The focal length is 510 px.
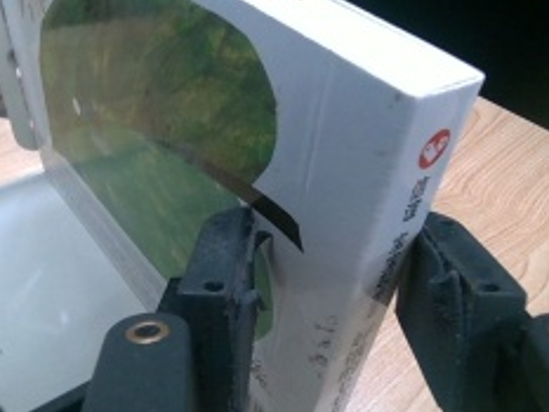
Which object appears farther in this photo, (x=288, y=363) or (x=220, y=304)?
(x=288, y=363)

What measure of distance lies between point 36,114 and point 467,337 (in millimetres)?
197

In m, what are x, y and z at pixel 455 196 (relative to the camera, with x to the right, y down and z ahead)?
(0.095, -0.005, 0.267)

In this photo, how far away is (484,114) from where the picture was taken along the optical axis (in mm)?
339

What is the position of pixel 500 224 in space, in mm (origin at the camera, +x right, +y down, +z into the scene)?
(113, 10, 254)

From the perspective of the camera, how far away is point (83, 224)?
0.701 feet

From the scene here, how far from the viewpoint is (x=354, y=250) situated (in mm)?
77

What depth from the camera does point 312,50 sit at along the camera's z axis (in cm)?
7.0

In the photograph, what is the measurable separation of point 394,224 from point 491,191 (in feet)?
0.722

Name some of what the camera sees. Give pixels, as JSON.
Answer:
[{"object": "red round logo", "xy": [437, 149]}]

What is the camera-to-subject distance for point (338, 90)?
0.225 ft

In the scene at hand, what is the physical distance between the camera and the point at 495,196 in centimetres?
27.1

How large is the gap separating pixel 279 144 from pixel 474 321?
0.039 meters

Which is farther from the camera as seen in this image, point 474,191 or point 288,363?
point 474,191

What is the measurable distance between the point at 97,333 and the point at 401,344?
11.2cm

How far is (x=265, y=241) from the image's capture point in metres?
0.094

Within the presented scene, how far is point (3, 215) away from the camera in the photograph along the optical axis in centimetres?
21.5

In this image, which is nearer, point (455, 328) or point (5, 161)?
point (455, 328)
